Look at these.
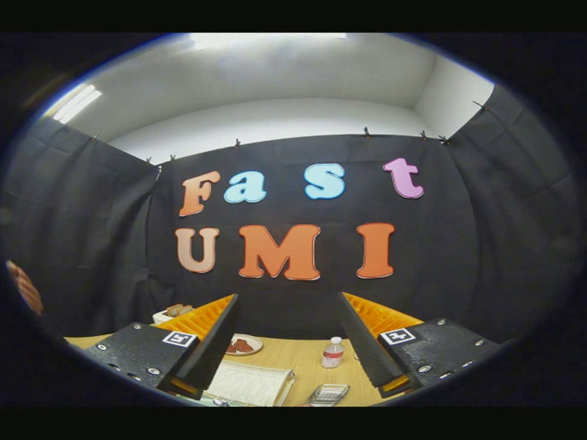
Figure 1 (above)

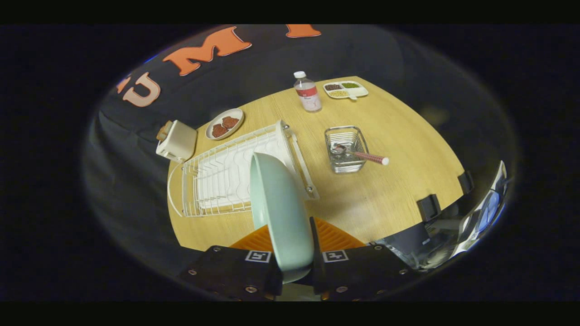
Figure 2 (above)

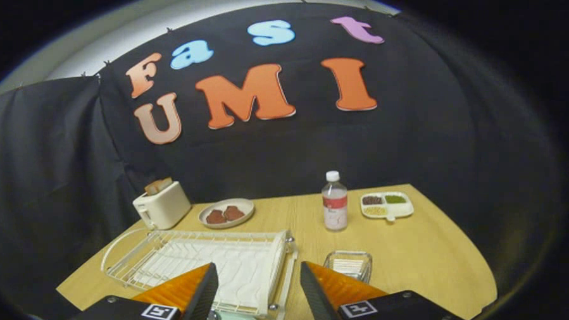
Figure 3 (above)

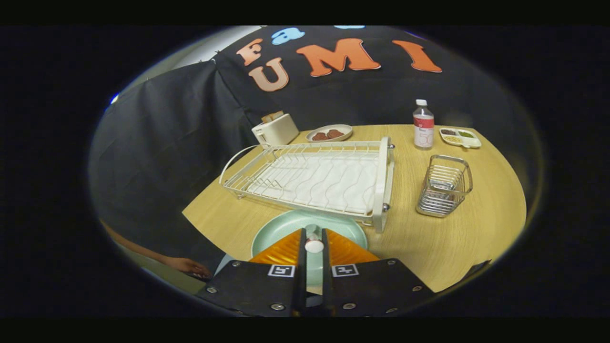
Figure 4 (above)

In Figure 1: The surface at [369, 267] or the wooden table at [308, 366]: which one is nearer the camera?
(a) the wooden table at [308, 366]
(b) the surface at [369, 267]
a
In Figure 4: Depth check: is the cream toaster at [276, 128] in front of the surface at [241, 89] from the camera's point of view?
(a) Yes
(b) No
a
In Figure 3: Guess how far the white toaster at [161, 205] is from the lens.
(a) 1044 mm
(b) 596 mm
b
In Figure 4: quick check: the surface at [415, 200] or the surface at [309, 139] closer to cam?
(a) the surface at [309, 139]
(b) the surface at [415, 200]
b
